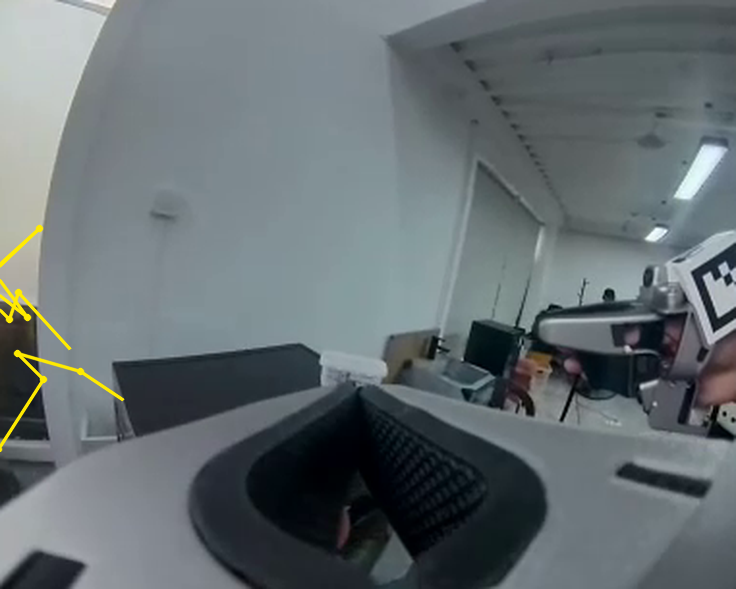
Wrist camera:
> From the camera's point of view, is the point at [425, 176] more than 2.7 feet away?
Yes.
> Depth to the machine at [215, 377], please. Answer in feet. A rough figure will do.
2
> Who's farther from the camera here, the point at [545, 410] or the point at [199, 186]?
point at [545, 410]
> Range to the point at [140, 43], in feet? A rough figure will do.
2
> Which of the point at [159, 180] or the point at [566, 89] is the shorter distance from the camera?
point at [159, 180]
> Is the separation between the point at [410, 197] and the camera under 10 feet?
Yes.
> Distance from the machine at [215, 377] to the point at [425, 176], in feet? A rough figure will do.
6
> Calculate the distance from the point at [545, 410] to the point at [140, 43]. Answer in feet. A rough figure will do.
15
